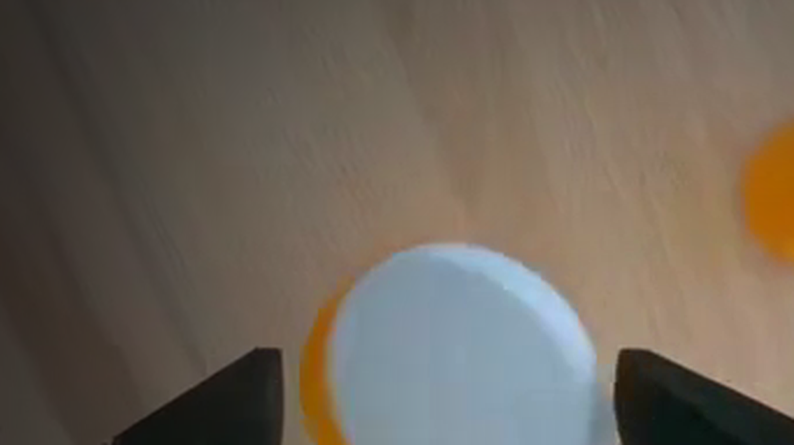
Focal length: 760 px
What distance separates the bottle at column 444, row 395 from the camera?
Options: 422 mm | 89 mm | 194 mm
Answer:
89 mm
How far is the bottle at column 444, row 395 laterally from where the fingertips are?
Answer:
left 3 mm
